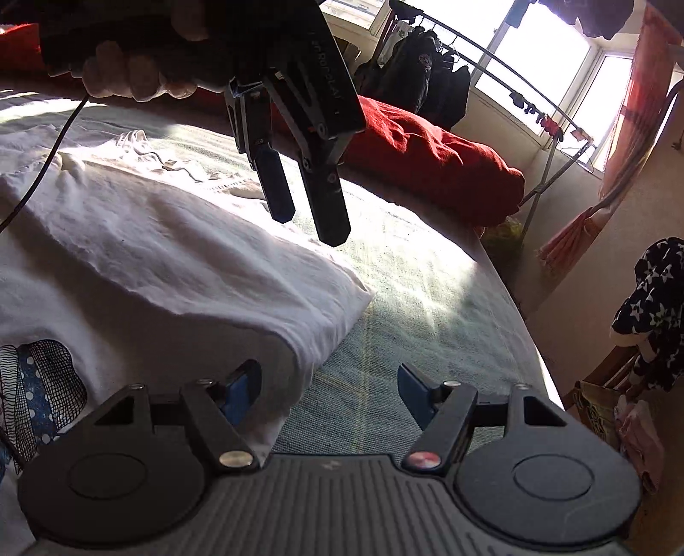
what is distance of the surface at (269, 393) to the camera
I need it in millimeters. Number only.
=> 163
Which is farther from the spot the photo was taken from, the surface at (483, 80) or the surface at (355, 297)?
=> surface at (483, 80)
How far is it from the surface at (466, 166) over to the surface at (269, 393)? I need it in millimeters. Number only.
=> 665
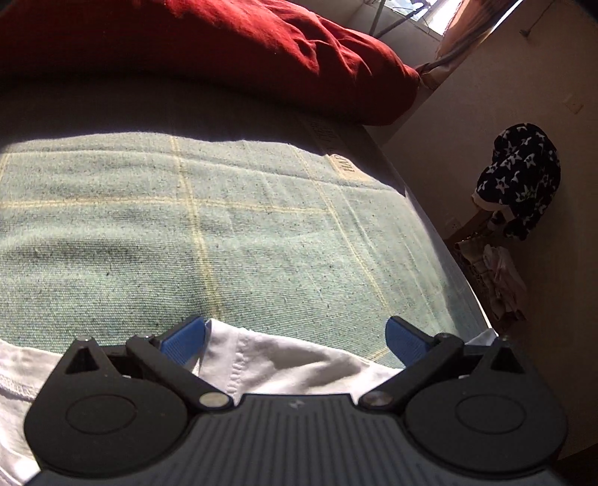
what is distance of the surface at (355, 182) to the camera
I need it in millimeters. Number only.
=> 365
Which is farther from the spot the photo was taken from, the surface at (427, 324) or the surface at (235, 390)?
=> surface at (427, 324)
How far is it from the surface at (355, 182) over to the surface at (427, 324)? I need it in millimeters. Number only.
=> 205
